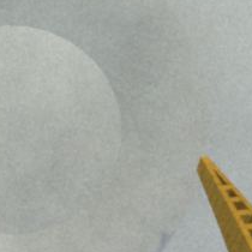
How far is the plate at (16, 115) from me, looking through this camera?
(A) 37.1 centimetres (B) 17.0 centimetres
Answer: B
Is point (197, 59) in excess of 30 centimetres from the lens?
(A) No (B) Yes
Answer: A
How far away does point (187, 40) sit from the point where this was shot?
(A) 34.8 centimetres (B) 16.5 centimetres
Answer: B
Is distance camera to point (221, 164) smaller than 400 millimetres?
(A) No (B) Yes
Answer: B
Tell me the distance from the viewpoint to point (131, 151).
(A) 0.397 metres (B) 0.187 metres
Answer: B
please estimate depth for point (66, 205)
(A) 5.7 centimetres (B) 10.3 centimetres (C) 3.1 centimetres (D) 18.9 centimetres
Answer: D
